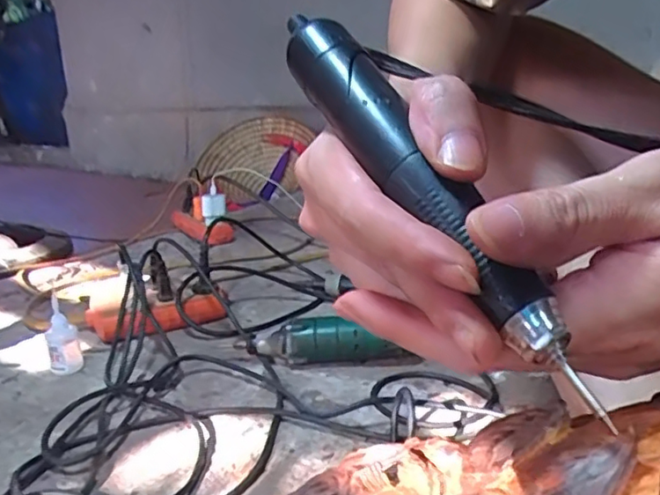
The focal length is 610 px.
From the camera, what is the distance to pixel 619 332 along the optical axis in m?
0.171

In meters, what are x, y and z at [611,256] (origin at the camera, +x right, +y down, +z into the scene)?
(0.081, 0.003, 0.173)

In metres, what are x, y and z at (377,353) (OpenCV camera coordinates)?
(0.054, 0.121, 0.694)

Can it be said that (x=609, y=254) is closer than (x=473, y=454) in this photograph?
Yes

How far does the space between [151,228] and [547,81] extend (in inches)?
37.48

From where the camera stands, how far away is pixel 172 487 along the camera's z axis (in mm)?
518

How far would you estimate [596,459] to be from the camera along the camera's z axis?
15.7 centimetres

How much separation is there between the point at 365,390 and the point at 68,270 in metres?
0.649

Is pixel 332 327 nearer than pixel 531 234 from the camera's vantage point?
No

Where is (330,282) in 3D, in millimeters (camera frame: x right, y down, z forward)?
(1, 50, 867)

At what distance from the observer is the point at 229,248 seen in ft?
3.693

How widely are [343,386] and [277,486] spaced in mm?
164

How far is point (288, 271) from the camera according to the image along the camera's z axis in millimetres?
1006

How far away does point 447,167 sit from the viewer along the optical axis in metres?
0.181

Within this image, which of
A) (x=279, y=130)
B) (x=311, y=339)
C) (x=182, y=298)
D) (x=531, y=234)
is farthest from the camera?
(x=279, y=130)

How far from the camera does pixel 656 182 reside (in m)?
0.167

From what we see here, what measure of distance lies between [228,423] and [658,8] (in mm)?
1300

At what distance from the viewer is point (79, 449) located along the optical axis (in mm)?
576

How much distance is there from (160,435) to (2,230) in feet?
3.257

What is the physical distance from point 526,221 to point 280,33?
202.4 centimetres

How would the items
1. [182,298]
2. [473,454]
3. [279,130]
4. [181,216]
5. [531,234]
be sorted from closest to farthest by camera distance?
[531,234] → [473,454] → [182,298] → [181,216] → [279,130]

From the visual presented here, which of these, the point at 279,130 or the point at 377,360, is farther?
the point at 279,130

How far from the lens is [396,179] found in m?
0.192
